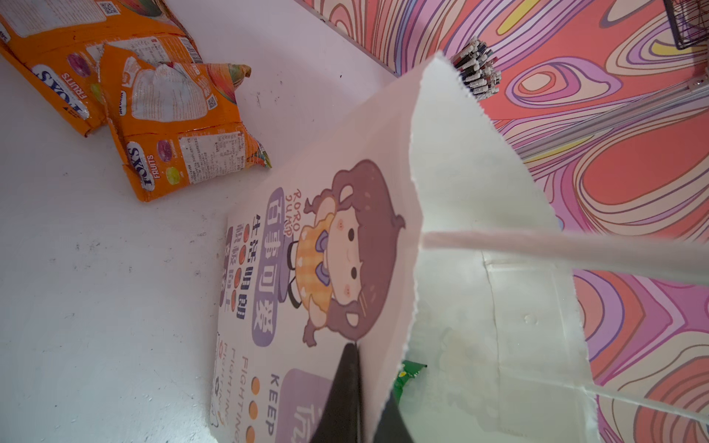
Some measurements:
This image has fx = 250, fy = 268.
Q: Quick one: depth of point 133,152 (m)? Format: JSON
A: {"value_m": 0.224}
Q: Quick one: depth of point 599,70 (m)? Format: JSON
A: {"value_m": 0.581}
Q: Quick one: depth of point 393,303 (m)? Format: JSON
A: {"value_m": 0.076}
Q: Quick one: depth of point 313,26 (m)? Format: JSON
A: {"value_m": 0.434}
